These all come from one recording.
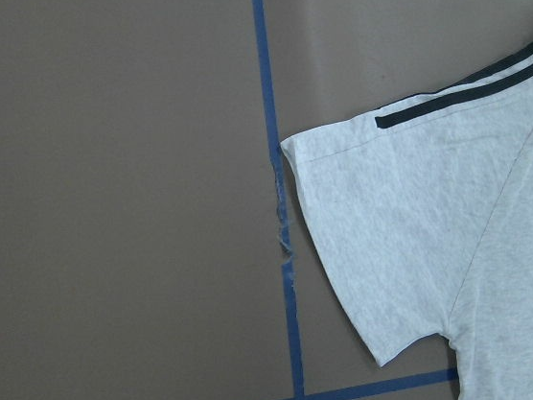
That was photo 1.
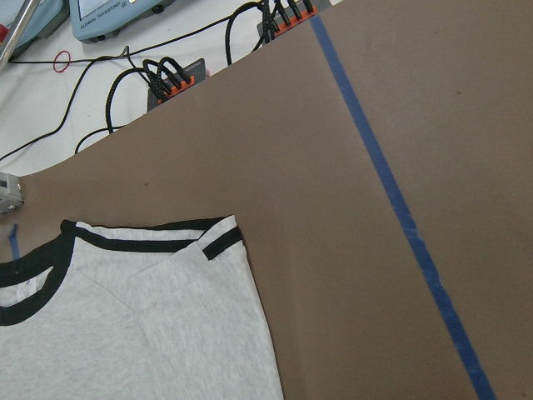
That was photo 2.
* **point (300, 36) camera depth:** 368mm.
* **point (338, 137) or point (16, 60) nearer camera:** Point (338, 137).
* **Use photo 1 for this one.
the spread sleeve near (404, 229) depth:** 417mm.
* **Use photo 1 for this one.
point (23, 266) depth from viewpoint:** 334mm.
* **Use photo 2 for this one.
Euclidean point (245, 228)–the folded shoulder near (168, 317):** 106mm.
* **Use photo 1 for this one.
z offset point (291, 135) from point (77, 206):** 56mm.
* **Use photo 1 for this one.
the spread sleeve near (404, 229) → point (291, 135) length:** 136mm.
